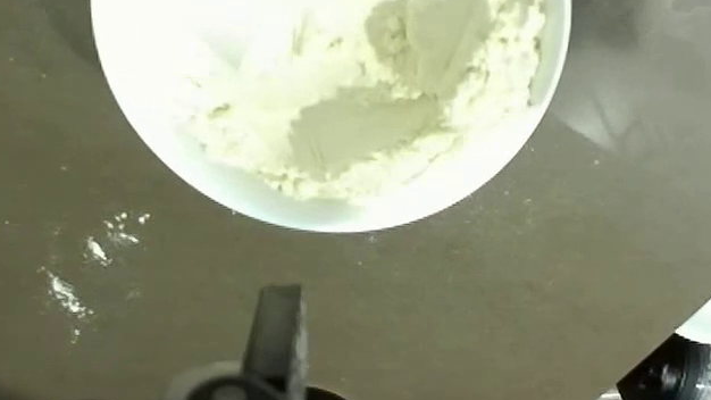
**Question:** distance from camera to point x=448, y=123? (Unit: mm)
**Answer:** Somewhere near 320 mm.

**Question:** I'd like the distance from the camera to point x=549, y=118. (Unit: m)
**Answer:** 0.386 m, roughly.

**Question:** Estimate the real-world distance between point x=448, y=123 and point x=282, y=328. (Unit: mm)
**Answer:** That's roughly 196 mm.

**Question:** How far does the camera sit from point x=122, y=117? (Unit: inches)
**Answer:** Estimated at 15.1 in.

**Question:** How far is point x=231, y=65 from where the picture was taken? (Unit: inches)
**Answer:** Estimated at 12.6 in.

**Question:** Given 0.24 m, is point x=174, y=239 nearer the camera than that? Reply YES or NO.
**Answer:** NO

